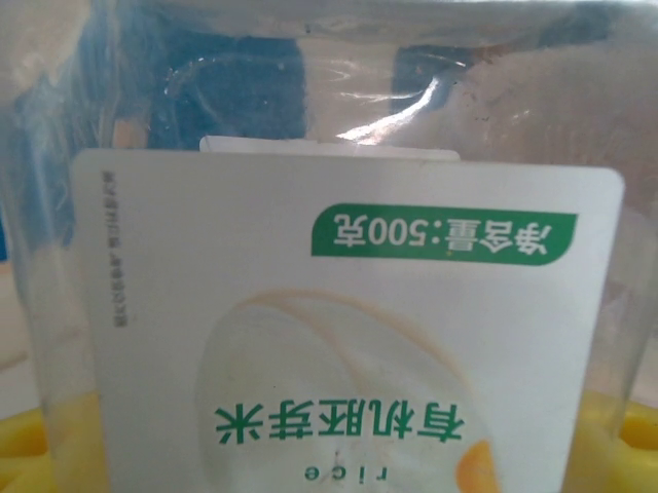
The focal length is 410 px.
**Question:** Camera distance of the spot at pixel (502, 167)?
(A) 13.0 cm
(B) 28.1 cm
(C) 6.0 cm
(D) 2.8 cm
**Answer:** (C)

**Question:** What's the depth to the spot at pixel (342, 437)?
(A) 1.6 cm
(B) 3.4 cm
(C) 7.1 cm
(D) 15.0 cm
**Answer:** (C)

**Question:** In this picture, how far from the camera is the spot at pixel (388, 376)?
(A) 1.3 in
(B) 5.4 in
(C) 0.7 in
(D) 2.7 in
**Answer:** (D)

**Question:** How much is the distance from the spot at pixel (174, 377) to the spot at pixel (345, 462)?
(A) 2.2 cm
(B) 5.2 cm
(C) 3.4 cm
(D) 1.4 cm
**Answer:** (C)

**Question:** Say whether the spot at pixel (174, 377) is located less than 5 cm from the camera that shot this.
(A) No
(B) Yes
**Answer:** (A)

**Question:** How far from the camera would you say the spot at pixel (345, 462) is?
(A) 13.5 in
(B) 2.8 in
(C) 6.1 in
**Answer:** (B)

